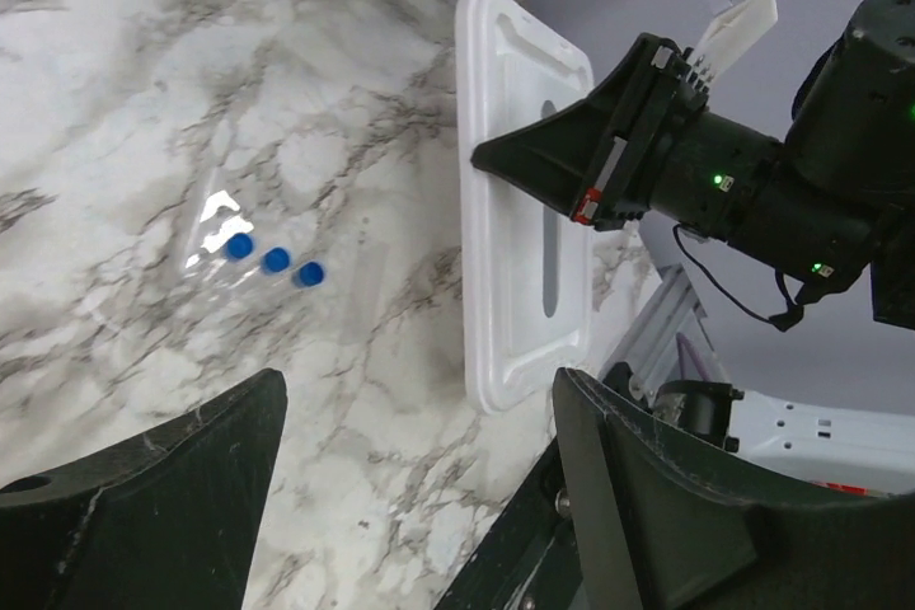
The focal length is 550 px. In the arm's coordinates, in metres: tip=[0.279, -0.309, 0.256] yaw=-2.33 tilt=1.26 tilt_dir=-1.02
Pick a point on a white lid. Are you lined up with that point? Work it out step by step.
White lid: pixel (524, 69)
Going straight down, the gripper lands at: (174, 433)
Error right in the picture ≈ 0.161 m
Error up in the picture ≈ 0.255 m
Picture right, in the arm's axes = (cos(yaw), sin(yaw)) = (cos(-2.33), sin(-2.33)) = (-0.688, -0.725)
Picture up, in the arm's axes = (-sin(yaw), cos(yaw)) = (0.725, -0.688)
Move = error right × picture right + error up × picture up = 0.161 × (-0.688, -0.725) + 0.255 × (0.725, -0.688) = (0.074, -0.292) m
Target = tip + move = (0.279, -0.309) + (0.074, -0.292) = (0.353, -0.601) m
Distance to move = √(0.074² + (-0.292)²) = 0.301 m
Lined up (within 0.02 m)? 0.301 ≥ 0.02, so no
